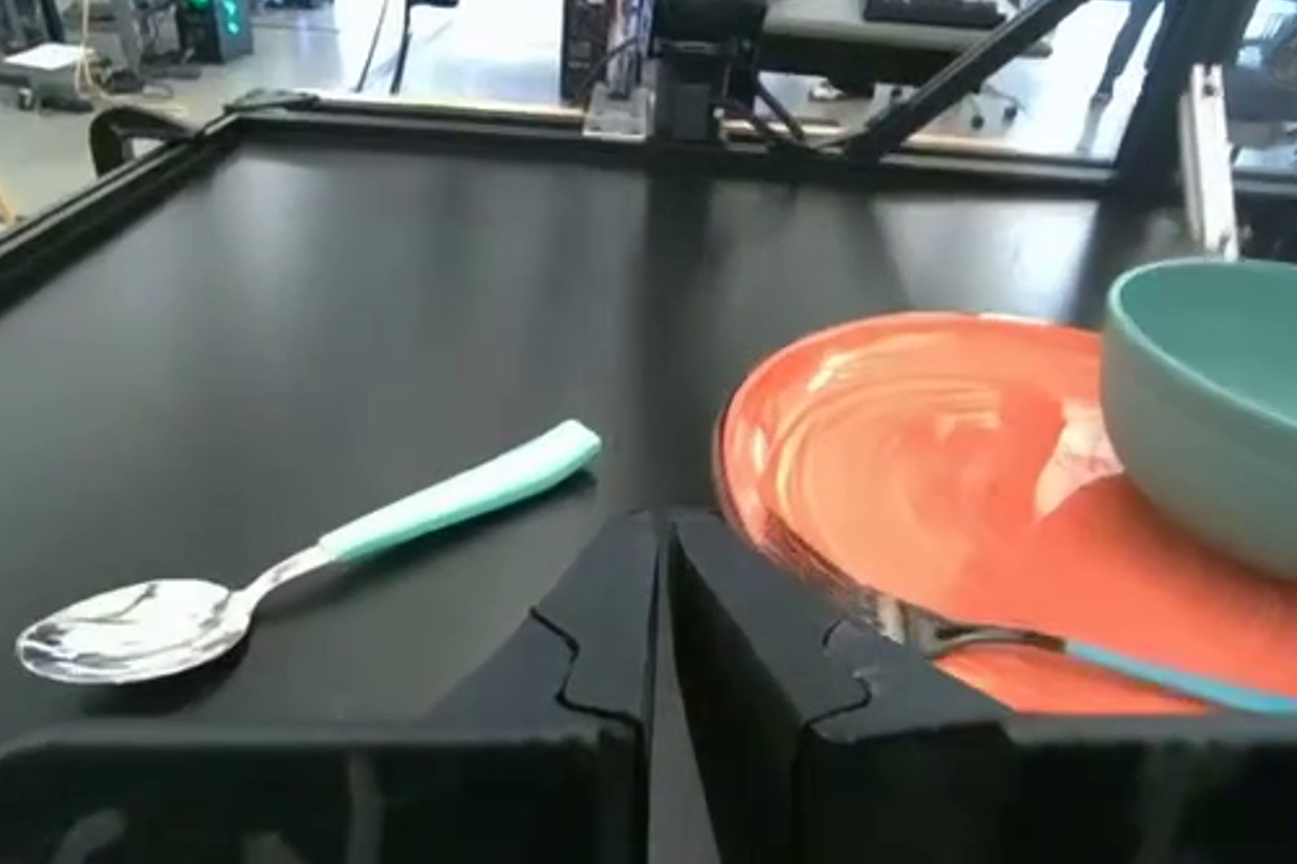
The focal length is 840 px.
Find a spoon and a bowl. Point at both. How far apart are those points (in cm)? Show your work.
Spoon: at (156, 626), depth: about 23.9 cm
Bowl: at (1259, 346), depth: about 31.4 cm
Offset across the image: about 38.7 cm
Depth offset = 31.4 - 23.9 = 7.5 cm
Straight-line distance = sqrt(offset across the image^2 + depth offset^2) = sqrt(38.7^2 + 7.5^2) = 39.4 cm
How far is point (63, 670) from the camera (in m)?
0.221
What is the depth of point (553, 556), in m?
0.288
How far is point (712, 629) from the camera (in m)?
0.082
